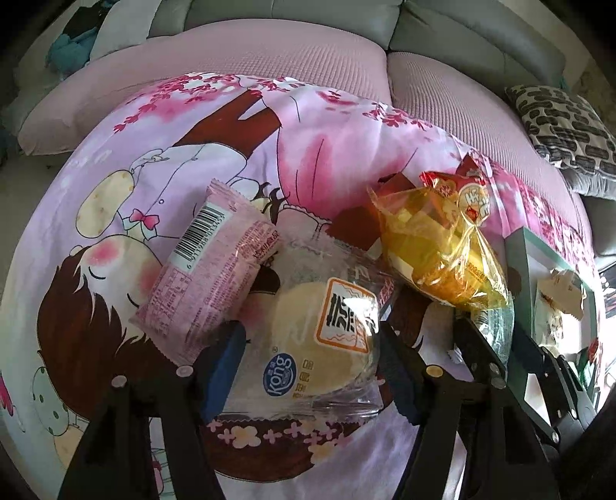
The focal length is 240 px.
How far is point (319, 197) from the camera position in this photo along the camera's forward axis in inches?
6.58

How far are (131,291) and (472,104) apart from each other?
24.44 inches

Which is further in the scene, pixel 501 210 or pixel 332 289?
pixel 501 210

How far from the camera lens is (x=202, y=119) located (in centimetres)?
18.4

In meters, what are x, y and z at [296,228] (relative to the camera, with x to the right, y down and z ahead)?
(-0.007, -0.024, 0.157)

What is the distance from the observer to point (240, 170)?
0.526 ft

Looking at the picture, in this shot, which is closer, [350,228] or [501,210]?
[350,228]

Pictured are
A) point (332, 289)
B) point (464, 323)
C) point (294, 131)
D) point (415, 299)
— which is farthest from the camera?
point (294, 131)

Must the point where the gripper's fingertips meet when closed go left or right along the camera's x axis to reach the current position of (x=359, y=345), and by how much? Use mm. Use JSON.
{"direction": "right", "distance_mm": 22}

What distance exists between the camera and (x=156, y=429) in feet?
0.320

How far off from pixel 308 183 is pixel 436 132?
0.208 meters

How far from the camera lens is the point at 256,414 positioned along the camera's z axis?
116 mm

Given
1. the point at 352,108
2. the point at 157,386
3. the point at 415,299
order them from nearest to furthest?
1. the point at 157,386
2. the point at 415,299
3. the point at 352,108

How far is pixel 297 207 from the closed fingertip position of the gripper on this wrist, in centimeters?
8.1

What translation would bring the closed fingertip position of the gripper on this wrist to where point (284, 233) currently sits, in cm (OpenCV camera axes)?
(-1.5, -5.5, 2.3)

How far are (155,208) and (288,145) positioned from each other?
11.5 cm

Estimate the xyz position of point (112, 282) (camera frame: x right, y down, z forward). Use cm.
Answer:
(-13.5, 1.2, 12.2)

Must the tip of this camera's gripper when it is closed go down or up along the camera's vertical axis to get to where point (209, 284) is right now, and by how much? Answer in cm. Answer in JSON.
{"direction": "up", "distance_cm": 2.5}

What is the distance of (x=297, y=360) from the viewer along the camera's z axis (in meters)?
0.090

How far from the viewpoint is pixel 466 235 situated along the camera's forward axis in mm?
106

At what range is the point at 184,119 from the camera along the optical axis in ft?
0.601

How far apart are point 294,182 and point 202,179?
0.069 meters

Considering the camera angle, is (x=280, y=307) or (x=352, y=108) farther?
(x=352, y=108)

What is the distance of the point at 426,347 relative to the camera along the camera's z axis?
14.0 cm

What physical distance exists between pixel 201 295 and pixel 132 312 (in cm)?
6.6

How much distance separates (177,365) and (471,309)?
0.594 ft

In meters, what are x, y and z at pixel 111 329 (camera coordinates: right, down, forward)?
(-0.130, 0.043, 0.113)
